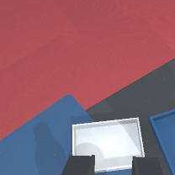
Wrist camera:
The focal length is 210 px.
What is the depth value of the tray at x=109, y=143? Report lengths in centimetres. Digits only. 46.8
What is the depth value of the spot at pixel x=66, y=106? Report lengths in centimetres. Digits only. 53.5
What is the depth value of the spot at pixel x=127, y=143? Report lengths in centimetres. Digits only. 46.1
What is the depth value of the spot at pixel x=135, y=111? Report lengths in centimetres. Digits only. 49.9
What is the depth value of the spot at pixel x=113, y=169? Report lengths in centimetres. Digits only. 42.6
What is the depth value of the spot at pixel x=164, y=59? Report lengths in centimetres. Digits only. 150.7
